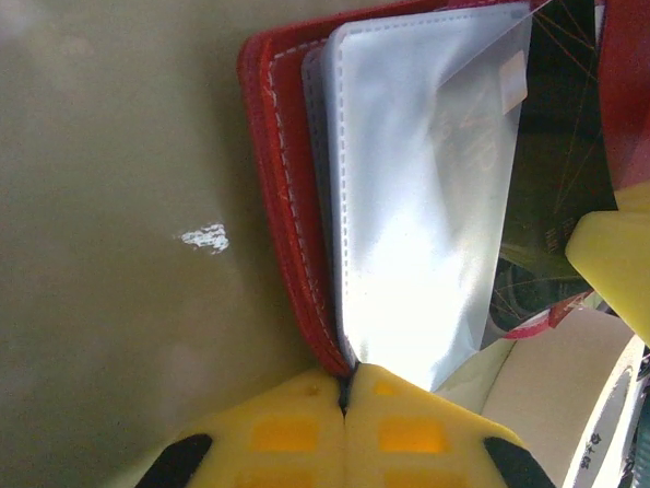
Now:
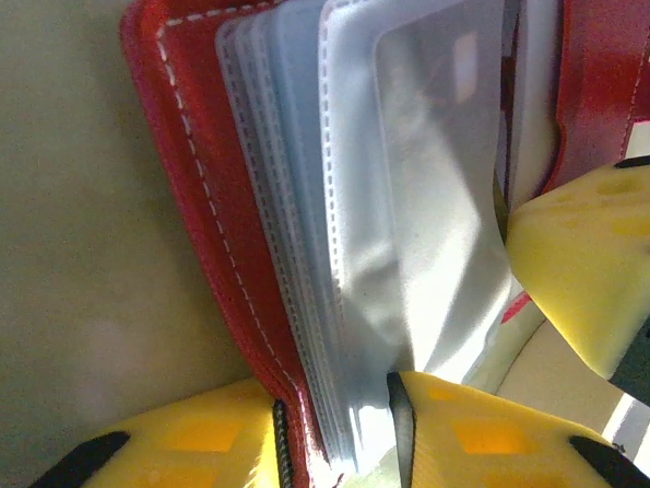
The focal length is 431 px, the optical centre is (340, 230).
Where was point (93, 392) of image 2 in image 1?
[165, 406]
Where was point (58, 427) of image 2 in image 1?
[135, 440]
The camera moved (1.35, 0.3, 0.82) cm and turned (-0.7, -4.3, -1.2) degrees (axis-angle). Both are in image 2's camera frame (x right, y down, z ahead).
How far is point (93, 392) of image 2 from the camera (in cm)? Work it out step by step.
Same point in image 1: (165, 406)
Lens distortion: small
With the camera's turn undone = (165, 406) rotated by (0.7, 4.3, 1.2) degrees = (199, 392)
Parallax in x = 199 − 93 = 106 px
Pixels from centre = 199 − 340 = -141 px
Depth = (focal length × move right − pixels from centre × move ahead) / parallax = (431 × 1.35 − (-141) × 0.82) / 106 = (581.85 − (-115.62)) / 106 = 697.47 / 106 = 6.6 cm
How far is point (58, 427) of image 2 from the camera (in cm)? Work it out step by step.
Same point in image 1: (135, 440)
Lens distortion: small
With the camera's turn undone = (135, 440) rotated by (0.7, 4.3, 1.2) degrees = (170, 423)
Parallax in x = 170 − 58 = 112 px
Pixels from centre = 170 − 340 = -170 px
Depth = (focal length × move right − pixels from centre × move ahead) / parallax = (431 × 1.35 − (-170) × 0.82) / 112 = (581.85 − (-139.4)) / 112 = 721.25 / 112 = 6.4 cm
